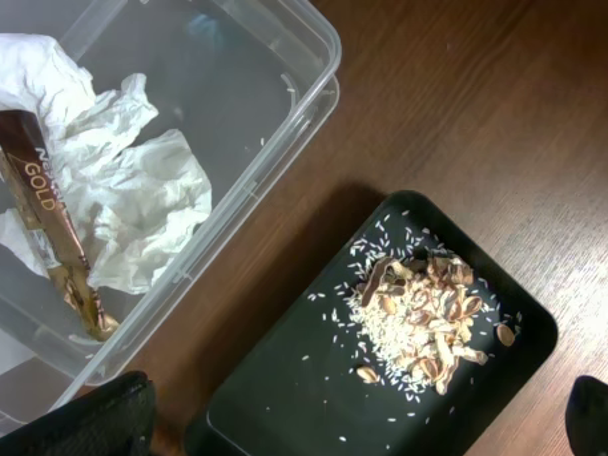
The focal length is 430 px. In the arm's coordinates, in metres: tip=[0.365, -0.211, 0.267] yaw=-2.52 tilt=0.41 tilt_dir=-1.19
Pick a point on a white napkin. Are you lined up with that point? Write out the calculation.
White napkin: at (136, 190)
Going straight down, the gripper lands at: (326, 270)
Gap right in the image ≈ -0.145 m
Gap up in the image ≈ 0.062 m
Image right, in the arm's axes = (cos(yaw), sin(yaw)) = (cos(-2.52), sin(-2.52)) = (-0.813, -0.582)
Image up, in the arm's axes = (-sin(yaw), cos(yaw)) = (0.582, -0.813)
Move = gap right * image right + gap up * image up = -0.145 * (-0.813, -0.582) + 0.062 * (0.582, -0.813) = (0.154, 0.034) m
Goal = tip + move = (0.365, -0.211) + (0.154, 0.034) = (0.519, -0.177) m
Distance to move = sqrt(0.154^2 + 0.034^2) = 0.158 m
Lined up (within 0.02 m)? 0.158 >= 0.02, so no
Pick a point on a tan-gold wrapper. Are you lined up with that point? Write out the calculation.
Tan-gold wrapper: at (11, 132)
Going straight down, the gripper lands at: (326, 270)
Gap right in the image ≈ -0.207 m
Gap up in the image ≈ 0.096 m
Image right, in the arm's axes = (cos(yaw), sin(yaw)) = (cos(-2.52), sin(-2.52)) = (-0.813, -0.582)
Image up, in the arm's axes = (-sin(yaw), cos(yaw)) = (0.582, -0.813)
Move = gap right * image right + gap up * image up = -0.207 * (-0.813, -0.582) + 0.096 * (0.582, -0.813) = (0.224, 0.042) m
Goal = tip + move = (0.365, -0.211) + (0.224, 0.042) = (0.589, -0.169) m
Distance to move = sqrt(0.224^2 + 0.042^2) = 0.228 m
Lined up (within 0.02 m)? 0.228 >= 0.02, so no
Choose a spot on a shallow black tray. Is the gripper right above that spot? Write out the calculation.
Shallow black tray: at (277, 418)
Going straight down, the gripper lands at: (326, 270)
Gap right in the image ≈ -0.041 m
Gap up in the image ≈ -0.128 m
Image right, in the arm's axes = (cos(yaw), sin(yaw)) = (cos(-2.52), sin(-2.52)) = (-0.813, -0.582)
Image up, in the arm's axes = (-sin(yaw), cos(yaw)) = (0.582, -0.813)
Move = gap right * image right + gap up * image up = -0.041 * (-0.813, -0.582) + (-0.128) * (0.582, -0.813) = (-0.041, 0.128) m
Goal = tip + move = (0.365, -0.211) + (-0.041, 0.128) = (0.324, -0.083) m
Distance to move = sqrt((-0.041)^2 + 0.128^2) = 0.134 m
Lined up (within 0.02 m)? 0.134 >= 0.02, so no
